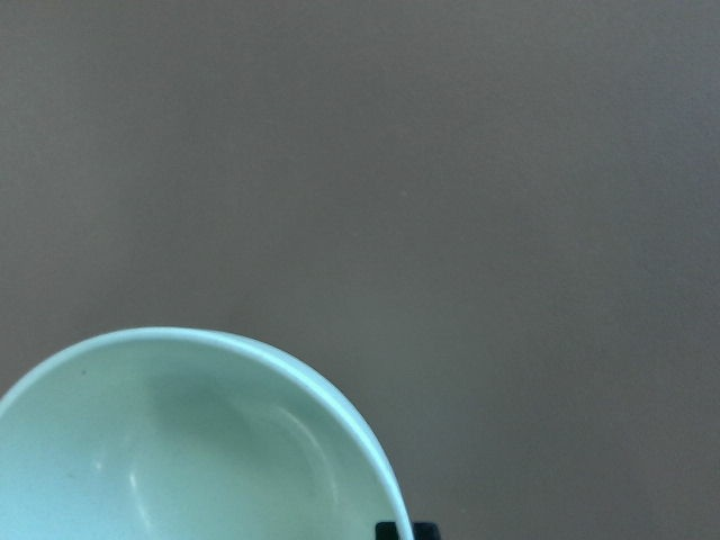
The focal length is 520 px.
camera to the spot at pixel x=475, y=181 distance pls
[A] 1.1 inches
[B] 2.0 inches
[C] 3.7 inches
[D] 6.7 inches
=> D
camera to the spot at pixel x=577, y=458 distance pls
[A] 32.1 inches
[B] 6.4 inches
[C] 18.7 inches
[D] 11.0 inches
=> B
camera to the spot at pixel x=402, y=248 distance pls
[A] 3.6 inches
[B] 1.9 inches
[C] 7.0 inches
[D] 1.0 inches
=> C
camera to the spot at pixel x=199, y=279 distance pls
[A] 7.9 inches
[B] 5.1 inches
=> A
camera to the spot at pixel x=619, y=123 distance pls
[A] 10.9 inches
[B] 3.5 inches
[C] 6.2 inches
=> C
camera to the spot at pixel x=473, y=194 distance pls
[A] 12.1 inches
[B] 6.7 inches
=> B
